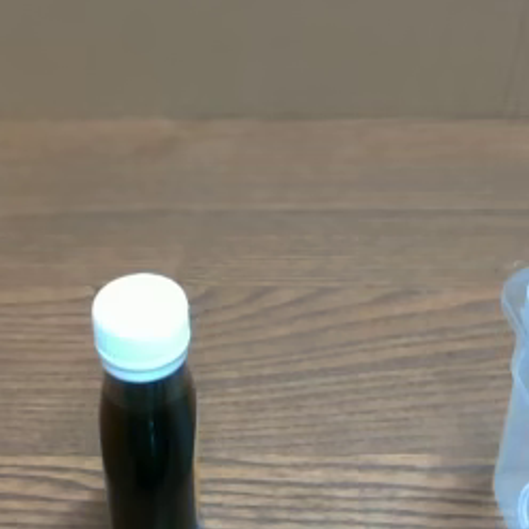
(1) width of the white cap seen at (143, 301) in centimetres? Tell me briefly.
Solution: Just about 2.8 cm.
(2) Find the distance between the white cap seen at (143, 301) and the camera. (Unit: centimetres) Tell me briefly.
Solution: About 21.5 cm from the camera.
